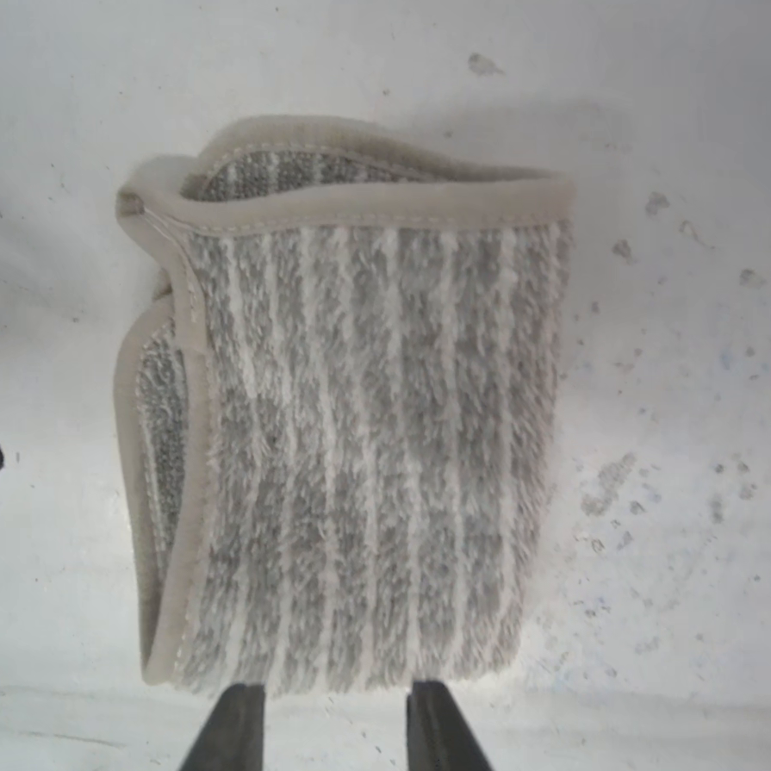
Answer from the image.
the square dishcloth est. width	13.0 cm.
